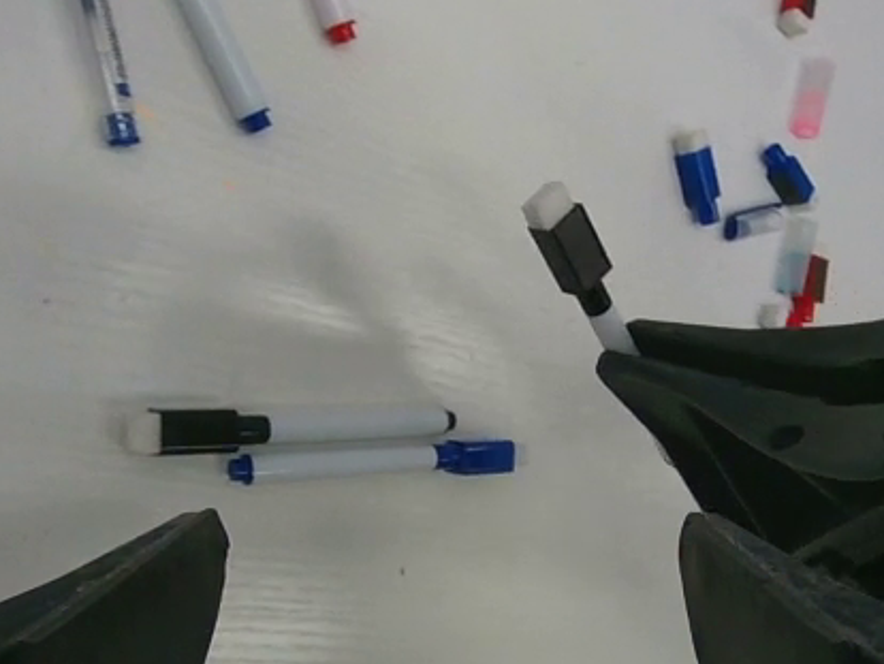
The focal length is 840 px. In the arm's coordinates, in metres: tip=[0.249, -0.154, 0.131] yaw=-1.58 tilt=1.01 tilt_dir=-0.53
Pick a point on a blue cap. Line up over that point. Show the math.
Blue cap: pixel (458, 455)
Going straight down, the gripper lands at: (206, 473)
Error right in the picture ≈ 0.087 m
Error up in the picture ≈ 0.001 m
Picture right, in the arm's axes = (cos(yaw), sin(yaw)) = (cos(-1.58), sin(-1.58)) = (-0.009, -1.000)
Picture up, in the arm's axes = (-sin(yaw), cos(yaw)) = (1.000, -0.009)
Move = error right · picture right + error up · picture up = 0.087 · (-0.009, -1.000) + 0.001 · (1.000, -0.009) = (0.000, -0.087) m
New position = tip + move = (0.249, -0.154) + (0.000, -0.087) = (0.249, -0.241) m
Distance to move = √(0.000² + (-0.087)²) = 0.087 m
Lined up already (within 0.02 m)? 0.087 ≥ 0.02, so no
